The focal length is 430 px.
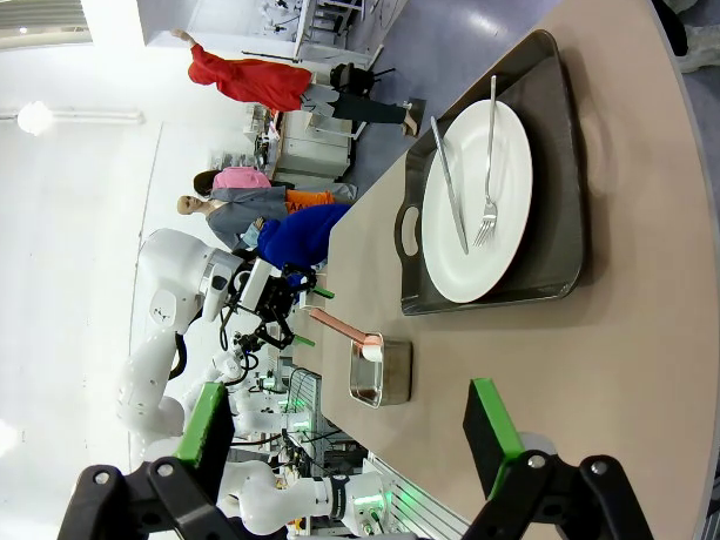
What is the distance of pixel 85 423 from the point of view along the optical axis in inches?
160.55

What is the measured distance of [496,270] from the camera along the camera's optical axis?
45.2 cm

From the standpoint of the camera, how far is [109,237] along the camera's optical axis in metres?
4.50

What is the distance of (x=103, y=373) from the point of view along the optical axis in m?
4.27

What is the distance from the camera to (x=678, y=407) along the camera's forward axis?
0.24 m

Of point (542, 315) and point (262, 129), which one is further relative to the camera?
point (262, 129)

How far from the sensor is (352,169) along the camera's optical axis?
466.0cm

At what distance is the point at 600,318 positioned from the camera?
0.33 meters

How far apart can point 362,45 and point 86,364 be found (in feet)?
16.43

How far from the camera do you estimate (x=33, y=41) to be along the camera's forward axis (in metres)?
3.24

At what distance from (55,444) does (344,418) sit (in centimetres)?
489.4

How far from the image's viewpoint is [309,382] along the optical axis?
7.994 ft

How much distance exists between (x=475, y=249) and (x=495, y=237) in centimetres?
4.5

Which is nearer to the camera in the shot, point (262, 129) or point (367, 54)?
point (367, 54)

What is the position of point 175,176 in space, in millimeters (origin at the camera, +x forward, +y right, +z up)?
(4926, -2309, 1179)

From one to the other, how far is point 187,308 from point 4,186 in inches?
212.86

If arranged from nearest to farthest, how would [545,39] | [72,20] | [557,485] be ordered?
[557,485]
[545,39]
[72,20]

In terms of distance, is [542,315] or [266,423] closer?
[542,315]

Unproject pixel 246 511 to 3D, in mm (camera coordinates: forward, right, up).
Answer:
(897, -277, -587)

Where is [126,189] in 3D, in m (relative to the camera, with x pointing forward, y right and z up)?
(4.641, -2.870, 1.000)

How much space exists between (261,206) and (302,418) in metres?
1.87

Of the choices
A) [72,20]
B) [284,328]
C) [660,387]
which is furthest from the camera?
[72,20]

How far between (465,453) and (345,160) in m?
4.38
